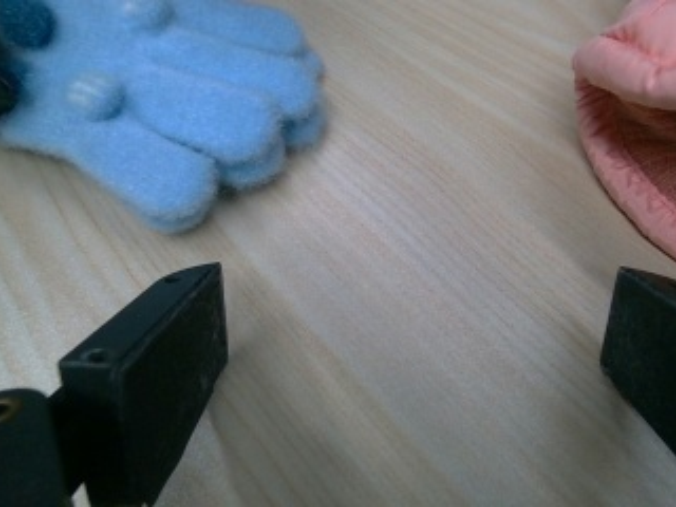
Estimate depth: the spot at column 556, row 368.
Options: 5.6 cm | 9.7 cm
9.7 cm
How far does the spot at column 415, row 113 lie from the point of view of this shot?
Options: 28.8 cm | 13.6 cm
13.6 cm
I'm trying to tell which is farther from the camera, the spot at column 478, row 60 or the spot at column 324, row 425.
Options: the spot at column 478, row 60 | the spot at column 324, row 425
the spot at column 478, row 60
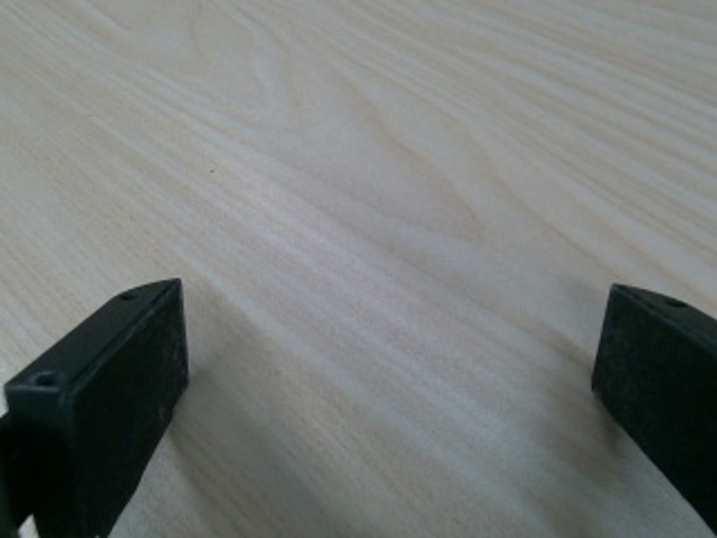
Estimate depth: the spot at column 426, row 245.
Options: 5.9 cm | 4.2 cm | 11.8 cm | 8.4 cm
11.8 cm
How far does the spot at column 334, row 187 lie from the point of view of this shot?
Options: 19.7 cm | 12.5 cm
12.5 cm
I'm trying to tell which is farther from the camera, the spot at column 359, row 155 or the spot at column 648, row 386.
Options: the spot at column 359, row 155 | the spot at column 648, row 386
the spot at column 359, row 155
